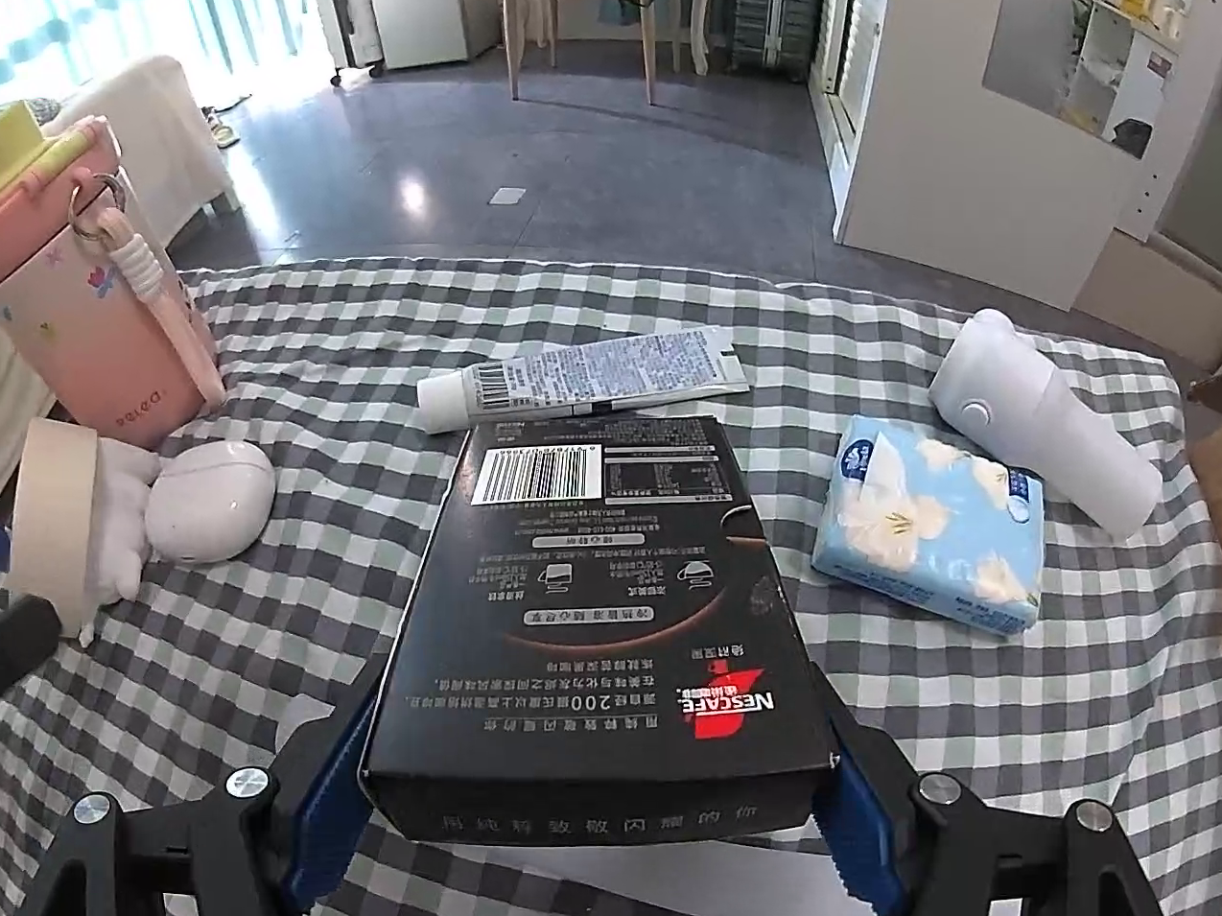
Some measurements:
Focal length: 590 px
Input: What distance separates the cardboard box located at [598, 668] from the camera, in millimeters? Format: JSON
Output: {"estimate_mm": 97}
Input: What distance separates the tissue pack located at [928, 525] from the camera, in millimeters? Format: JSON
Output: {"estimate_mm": 152}
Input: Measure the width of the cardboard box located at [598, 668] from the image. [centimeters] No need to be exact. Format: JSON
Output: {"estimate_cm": 7}
